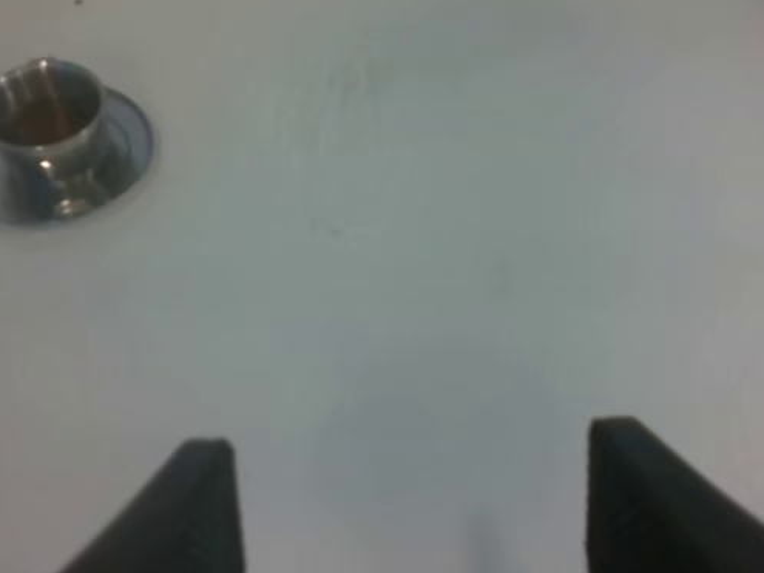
the cup at (40, 122) forward distance from tips along the approach axis: 33.4 centimetres
left/right shift for the cup at (40, 122): Left: 15.8 centimetres
